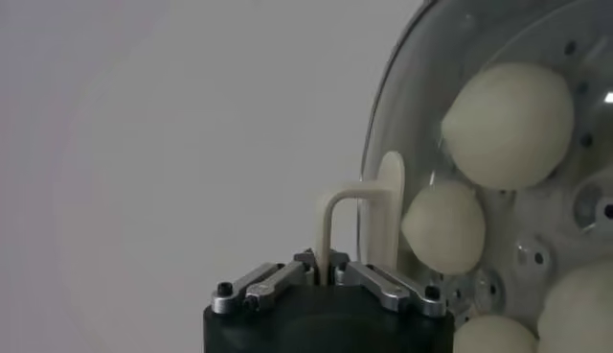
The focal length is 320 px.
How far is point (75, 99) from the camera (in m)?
0.404
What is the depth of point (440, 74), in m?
0.232
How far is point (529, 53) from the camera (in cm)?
20.6
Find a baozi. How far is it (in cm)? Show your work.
Pixel: (508, 125)
Opposite edges: (460, 93), (563, 157)
Span in the image = √((563 − 460)² + (157 − 93)²) = 121 px
Physical span ≈ 7.2 cm
Depth = focal length × physical span ÷ span in the image = 320 × 7.2 ÷ 121 = 19.0 cm
